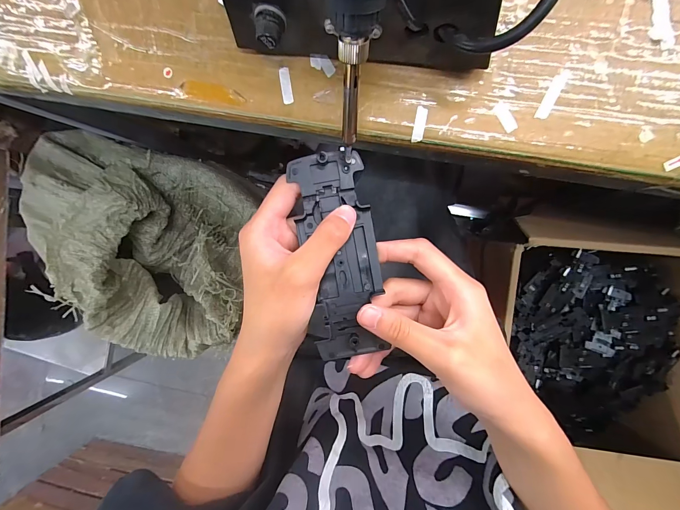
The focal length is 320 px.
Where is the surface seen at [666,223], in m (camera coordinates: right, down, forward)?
(0.559, -0.054, 0.539)

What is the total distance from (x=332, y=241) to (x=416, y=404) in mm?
215

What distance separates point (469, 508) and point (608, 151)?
0.871ft

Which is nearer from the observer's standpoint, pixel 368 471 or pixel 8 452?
pixel 368 471

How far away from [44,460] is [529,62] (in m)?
1.928

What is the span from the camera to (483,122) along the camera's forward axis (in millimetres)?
175

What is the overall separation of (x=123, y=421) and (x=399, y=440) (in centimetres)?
136.9

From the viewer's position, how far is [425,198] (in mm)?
394

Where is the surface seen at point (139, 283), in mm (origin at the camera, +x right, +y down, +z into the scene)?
(-298, 43, 468)

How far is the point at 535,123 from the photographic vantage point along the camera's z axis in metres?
0.172

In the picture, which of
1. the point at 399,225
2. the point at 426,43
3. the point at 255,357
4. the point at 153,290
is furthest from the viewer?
the point at 153,290

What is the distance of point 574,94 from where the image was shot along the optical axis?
0.166 m

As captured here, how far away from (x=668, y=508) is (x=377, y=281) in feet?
2.932

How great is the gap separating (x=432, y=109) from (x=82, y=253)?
17.85 inches

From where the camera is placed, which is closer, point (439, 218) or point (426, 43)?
point (426, 43)

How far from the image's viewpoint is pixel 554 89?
0.547 ft

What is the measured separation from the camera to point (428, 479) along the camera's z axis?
10.18 inches

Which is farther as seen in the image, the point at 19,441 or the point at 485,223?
the point at 19,441

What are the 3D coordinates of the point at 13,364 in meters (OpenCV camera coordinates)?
(-1.149, 0.386, 1.109)

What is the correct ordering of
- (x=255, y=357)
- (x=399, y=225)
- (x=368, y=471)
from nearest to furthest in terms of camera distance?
(x=255, y=357) < (x=368, y=471) < (x=399, y=225)

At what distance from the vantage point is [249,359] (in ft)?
0.647

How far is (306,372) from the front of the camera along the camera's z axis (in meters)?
0.347

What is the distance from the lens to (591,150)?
0.557 ft
